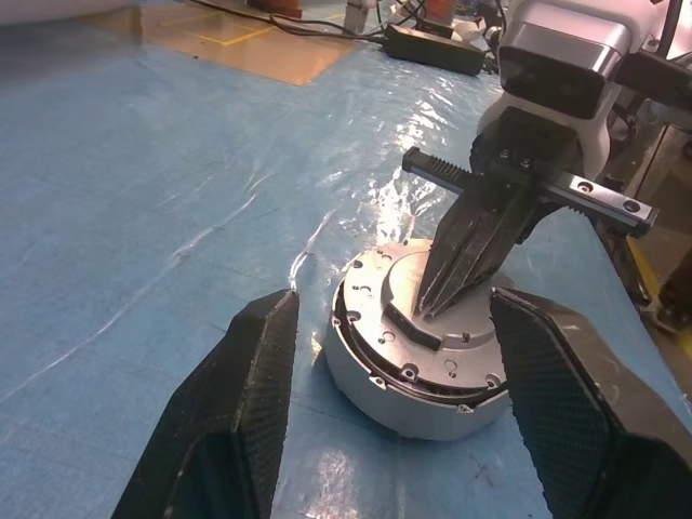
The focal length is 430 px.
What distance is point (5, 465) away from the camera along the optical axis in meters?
0.148

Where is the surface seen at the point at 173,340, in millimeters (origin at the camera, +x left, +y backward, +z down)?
(83, -203, 37)

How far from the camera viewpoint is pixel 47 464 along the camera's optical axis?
15.0 centimetres

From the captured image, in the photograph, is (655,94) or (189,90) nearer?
(655,94)

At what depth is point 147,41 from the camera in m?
0.595

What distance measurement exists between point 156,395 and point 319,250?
137mm

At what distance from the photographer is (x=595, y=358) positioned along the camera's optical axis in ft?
0.231

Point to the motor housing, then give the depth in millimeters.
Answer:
(373, 387), 172 millimeters

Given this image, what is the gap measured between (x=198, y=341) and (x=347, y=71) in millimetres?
589

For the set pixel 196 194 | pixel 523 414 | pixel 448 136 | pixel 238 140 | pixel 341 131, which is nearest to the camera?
pixel 523 414

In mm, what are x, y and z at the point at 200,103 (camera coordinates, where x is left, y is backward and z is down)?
(157, -451, -172)

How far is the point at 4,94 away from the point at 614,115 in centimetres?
48.0

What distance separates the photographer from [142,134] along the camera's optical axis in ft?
1.204

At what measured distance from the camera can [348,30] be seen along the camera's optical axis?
0.879 m

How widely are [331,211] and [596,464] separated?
27.5cm

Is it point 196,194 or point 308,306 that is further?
point 196,194

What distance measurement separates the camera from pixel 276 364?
0.082m

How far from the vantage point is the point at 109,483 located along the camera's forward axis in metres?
0.149
